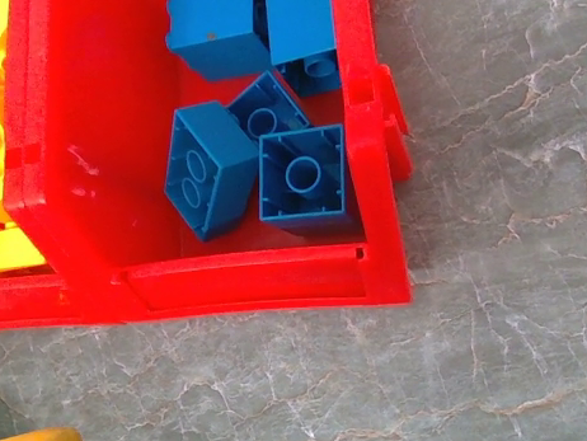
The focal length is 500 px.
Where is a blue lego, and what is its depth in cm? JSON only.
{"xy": [215, 158], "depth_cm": 17.9}
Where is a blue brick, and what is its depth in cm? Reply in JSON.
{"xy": [308, 198], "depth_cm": 18.0}
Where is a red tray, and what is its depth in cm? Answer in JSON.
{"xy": [95, 84], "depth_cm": 18.7}
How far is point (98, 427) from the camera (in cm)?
24.2
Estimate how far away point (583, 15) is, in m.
0.20
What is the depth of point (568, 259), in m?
0.19
